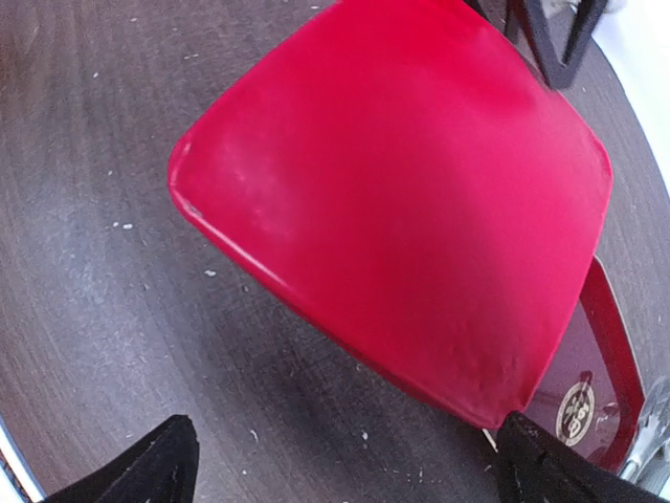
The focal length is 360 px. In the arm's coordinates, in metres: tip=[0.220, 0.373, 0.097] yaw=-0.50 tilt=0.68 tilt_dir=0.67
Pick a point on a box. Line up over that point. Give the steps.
Box: at (586, 389)
Spot straight below the gripper: (295, 388)
Gap right in the picture ≈ 0.242 m
Gap up in the picture ≈ -0.036 m
Picture right, in the arm's axes = (cos(yaw), sin(yaw)) = (cos(-0.50), sin(-0.50)) = (0.878, -0.479)
Picture up, in the arm's axes = (-sin(yaw), cos(yaw)) = (0.479, 0.878)
Move = gap right * picture right + gap up * picture up = 0.242 * (0.878, -0.479) + (-0.036) * (0.479, 0.878) = (0.195, -0.148) m
Goal = tip + move = (0.220, 0.373) + (0.195, -0.148) = (0.415, 0.225) m
Length of the move = sqrt(0.195^2 + (-0.148)^2) = 0.245 m
Lined up already (within 0.02 m)? 0.245 >= 0.02, so no
